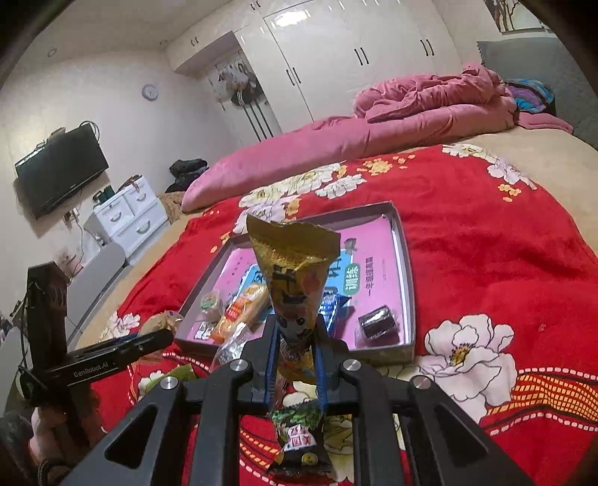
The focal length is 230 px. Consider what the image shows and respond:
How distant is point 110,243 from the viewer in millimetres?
1089

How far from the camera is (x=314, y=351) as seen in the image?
0.10 metres

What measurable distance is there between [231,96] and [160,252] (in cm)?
316.2

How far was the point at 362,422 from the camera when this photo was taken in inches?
2.07

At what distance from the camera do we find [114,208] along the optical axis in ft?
3.87

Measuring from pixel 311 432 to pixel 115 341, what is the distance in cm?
23.8

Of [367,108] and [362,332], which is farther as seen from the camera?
[367,108]

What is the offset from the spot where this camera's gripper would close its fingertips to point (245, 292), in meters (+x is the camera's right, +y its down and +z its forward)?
(-0.064, 0.002, 0.152)

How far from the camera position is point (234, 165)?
75.8cm

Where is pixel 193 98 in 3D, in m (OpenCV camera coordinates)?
(-1.429, -2.268, 2.365)

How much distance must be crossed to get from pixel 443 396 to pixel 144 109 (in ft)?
9.44

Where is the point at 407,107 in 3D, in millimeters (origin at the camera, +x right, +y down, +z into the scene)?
(351, -489, 543)

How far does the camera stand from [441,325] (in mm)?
169

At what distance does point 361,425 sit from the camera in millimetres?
52

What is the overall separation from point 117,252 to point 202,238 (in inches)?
41.33

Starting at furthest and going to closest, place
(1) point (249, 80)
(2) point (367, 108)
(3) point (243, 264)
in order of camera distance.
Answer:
(1) point (249, 80) → (2) point (367, 108) → (3) point (243, 264)

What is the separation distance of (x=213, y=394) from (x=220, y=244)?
45.9 cm

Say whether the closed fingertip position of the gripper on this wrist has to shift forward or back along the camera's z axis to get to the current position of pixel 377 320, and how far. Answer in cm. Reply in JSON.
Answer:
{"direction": "forward", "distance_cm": 5.2}

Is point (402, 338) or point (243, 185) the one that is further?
point (243, 185)

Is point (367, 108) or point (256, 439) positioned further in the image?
point (367, 108)

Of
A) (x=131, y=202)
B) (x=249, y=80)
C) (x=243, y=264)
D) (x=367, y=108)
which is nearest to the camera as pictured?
(x=243, y=264)

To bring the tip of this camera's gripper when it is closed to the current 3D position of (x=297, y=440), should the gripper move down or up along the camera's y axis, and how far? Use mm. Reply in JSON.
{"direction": "down", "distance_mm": 89}

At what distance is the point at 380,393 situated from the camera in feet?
0.21

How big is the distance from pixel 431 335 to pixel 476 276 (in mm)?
95

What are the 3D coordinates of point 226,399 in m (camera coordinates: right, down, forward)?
(-0.022, 0.043, 0.060)

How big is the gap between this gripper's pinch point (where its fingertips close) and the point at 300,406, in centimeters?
9.4

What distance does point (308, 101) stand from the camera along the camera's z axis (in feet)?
6.96
